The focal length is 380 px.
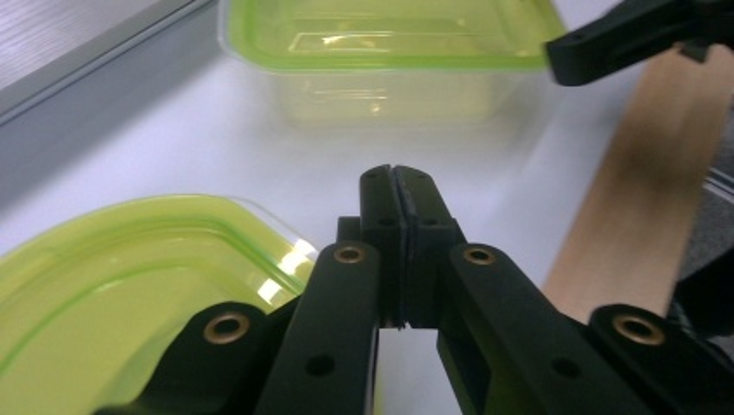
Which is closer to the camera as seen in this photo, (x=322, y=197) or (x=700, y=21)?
(x=700, y=21)

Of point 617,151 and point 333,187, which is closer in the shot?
point 333,187

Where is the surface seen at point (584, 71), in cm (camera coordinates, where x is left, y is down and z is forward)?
(-8.1, -5.1, 14.0)

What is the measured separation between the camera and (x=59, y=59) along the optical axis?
7.18 inches

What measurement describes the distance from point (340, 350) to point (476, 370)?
3.0 cm

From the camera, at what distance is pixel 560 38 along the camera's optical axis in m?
0.140

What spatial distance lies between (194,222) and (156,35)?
0.126 meters

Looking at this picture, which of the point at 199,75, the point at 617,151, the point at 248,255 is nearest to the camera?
the point at 248,255

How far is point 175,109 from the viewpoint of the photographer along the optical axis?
7.69 inches

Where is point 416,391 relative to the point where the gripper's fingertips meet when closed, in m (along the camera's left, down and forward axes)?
(-0.010, 0.065, 0.034)

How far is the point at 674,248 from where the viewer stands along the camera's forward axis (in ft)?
0.667

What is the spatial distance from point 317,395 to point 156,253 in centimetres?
14.0

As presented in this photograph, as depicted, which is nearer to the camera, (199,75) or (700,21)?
(700,21)

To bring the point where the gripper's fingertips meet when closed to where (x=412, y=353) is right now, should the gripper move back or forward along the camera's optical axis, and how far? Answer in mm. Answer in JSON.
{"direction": "forward", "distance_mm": 40}

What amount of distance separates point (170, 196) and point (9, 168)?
0.075 metres

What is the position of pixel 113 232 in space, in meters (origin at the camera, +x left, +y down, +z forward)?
(0.106, 0.010, 0.156)

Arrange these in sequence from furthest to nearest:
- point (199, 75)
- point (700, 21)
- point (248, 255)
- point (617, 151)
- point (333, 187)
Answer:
point (617, 151) → point (199, 75) → point (333, 187) → point (248, 255) → point (700, 21)

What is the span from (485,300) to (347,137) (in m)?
0.149

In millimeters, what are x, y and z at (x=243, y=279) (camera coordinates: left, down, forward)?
(53, 30, 159)

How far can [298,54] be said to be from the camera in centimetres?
15.4

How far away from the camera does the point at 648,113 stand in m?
0.249

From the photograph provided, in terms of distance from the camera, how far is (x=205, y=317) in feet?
0.208

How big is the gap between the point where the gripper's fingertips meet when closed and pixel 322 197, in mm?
76

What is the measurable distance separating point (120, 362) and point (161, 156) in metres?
0.096

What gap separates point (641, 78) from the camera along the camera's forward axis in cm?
26.5

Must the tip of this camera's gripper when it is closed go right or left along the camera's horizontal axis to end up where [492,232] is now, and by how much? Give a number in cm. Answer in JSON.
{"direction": "right", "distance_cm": 5.2}

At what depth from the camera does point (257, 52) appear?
0.494ft
